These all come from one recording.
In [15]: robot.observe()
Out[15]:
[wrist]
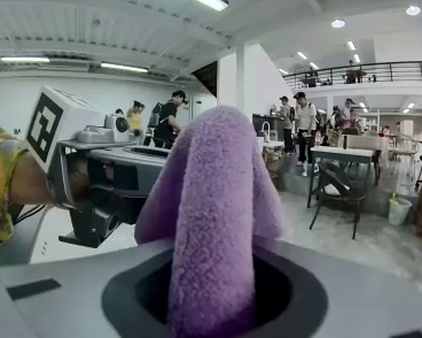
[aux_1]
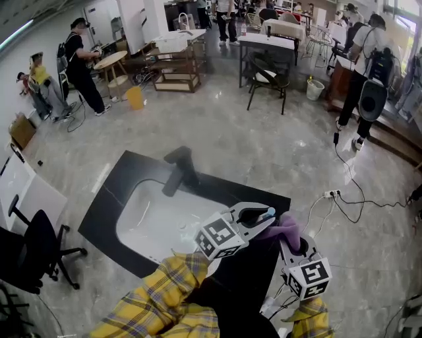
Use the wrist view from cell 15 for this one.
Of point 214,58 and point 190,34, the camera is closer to point 190,34.
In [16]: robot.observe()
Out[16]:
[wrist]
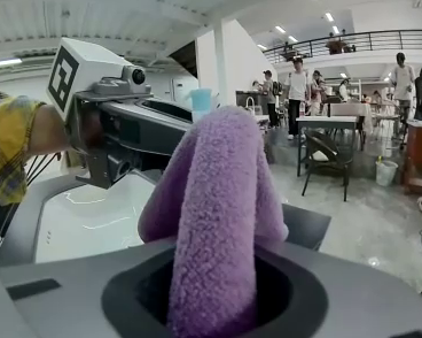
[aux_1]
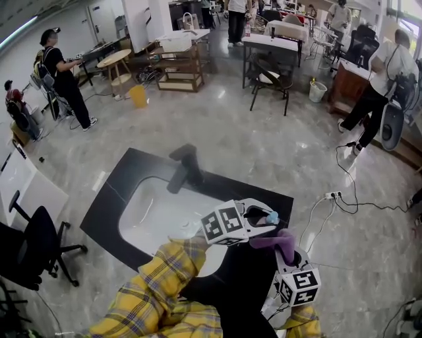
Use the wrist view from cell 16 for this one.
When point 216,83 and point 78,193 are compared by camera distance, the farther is point 216,83.
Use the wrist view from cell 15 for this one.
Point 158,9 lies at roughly 2.06 m from the camera.
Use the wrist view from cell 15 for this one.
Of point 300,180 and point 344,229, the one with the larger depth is point 300,180.
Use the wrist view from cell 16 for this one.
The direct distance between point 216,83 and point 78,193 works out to 4.08 m.
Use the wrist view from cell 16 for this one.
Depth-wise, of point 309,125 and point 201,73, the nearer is point 309,125.
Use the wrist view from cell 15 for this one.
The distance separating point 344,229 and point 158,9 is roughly 3.96 m.
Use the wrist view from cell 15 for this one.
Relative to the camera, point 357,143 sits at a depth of 1.85 m.
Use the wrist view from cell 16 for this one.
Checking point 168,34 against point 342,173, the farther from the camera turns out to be point 168,34.
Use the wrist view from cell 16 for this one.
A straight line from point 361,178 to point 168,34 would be 4.88 m long.
